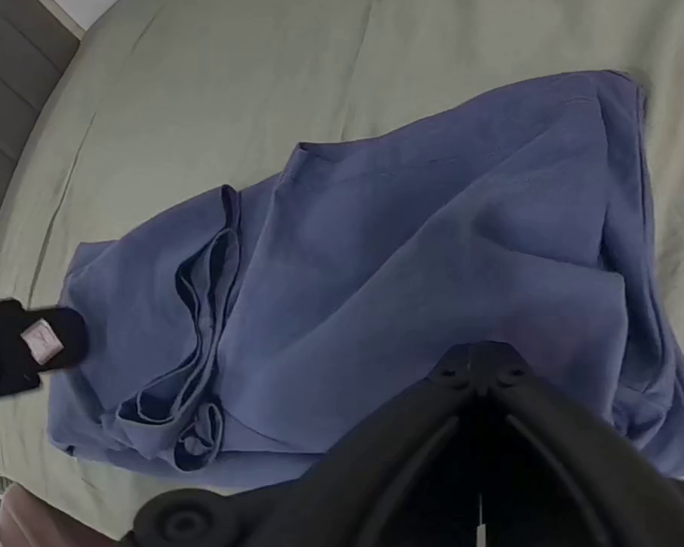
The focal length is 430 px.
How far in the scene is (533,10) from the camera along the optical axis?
0.204 metres

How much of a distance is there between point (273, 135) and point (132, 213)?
0.171 meters

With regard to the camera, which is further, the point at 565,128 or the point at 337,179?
the point at 337,179

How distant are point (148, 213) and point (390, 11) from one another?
10.10 inches

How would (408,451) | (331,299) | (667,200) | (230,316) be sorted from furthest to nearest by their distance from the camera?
1. (230,316)
2. (331,299)
3. (667,200)
4. (408,451)

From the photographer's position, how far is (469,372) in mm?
93

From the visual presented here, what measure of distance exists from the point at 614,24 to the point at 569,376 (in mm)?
197

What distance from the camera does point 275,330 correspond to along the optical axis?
0.686 feet

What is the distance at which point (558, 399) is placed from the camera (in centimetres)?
7.7

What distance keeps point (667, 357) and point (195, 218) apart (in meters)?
0.251

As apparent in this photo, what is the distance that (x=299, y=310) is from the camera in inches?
8.10

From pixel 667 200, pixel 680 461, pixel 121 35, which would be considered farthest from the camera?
pixel 121 35

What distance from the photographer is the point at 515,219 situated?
0.131 meters

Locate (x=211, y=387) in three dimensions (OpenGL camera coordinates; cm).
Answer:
(-6.7, -5.8, -21.2)

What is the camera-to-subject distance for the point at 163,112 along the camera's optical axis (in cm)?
41.3

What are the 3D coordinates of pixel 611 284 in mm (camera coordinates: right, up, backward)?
(76, -6, -107)

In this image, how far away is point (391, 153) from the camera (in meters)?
0.201

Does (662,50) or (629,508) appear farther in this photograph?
(662,50)

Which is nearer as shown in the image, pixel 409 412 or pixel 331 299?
pixel 409 412

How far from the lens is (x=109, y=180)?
16.98 inches

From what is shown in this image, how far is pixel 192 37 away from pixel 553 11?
0.433 metres

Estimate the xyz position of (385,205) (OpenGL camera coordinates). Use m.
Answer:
(0.020, 0.031, -0.195)

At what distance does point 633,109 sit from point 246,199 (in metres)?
0.215
